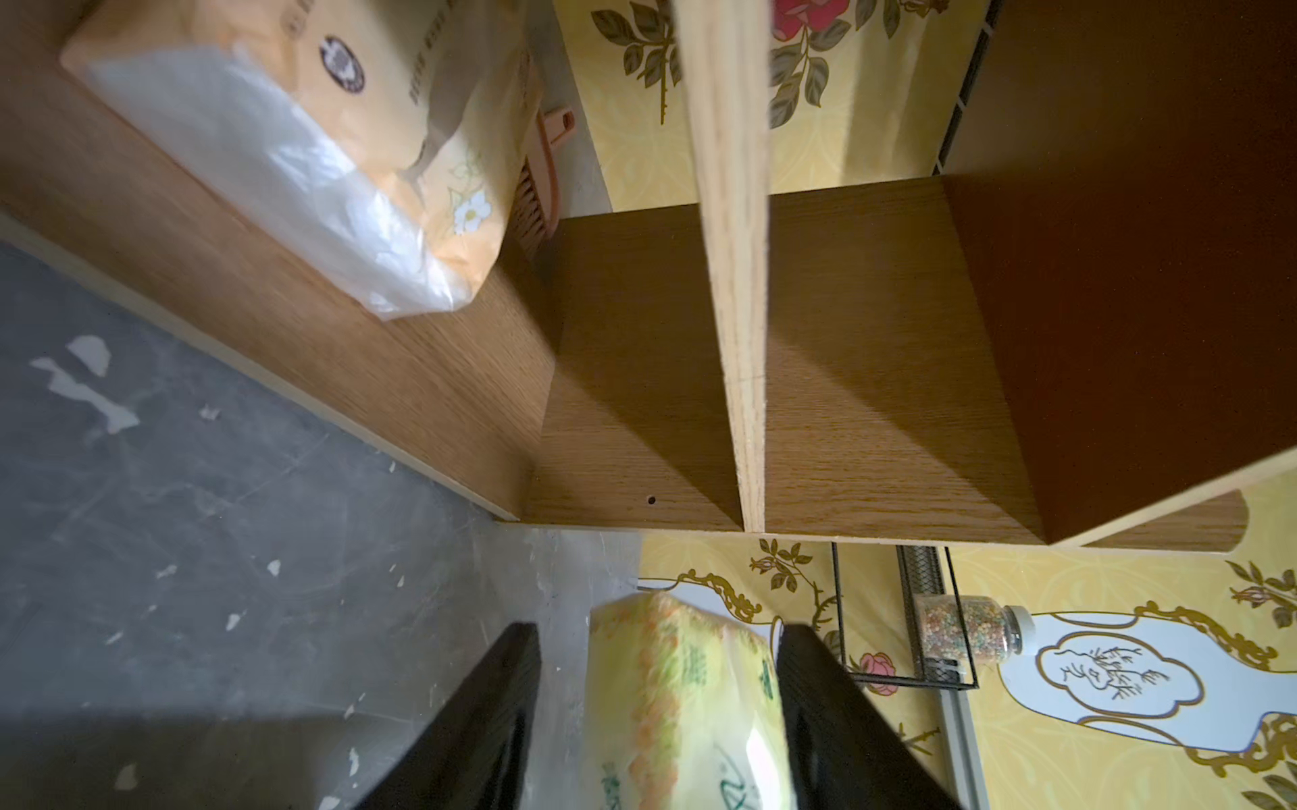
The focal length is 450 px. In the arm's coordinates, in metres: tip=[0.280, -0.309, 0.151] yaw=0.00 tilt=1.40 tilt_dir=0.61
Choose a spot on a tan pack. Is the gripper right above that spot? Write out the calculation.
Tan pack: pixel (348, 116)
Where the gripper would land: (135, 604)
Offset right in the picture: about -0.013 m (as if seen from straight overhead; perspective puts the point's pixel right of the landing spot)
Offset up in the picture: about 0.118 m
Picture right, in the arm's axes = (cos(yaw), sin(yaw)) = (cos(0.00), sin(0.00)) = (1.000, 0.000)
Picture up, in the arm's axes = (-sin(yaw), cos(yaw)) = (0.000, 1.000)
Move = offset right * picture right + offset up * picture up = -0.013 * (1.000, 0.000) + 0.118 * (0.000, 1.000) = (-0.013, 0.118) m
Target = tip + move = (0.280, -0.309) + (-0.013, 0.118) = (0.267, -0.191) m
Length of the move = sqrt((-0.013)^2 + 0.118^2) = 0.119 m
Lined up (within 0.02 m)? 0.119 >= 0.02, so no
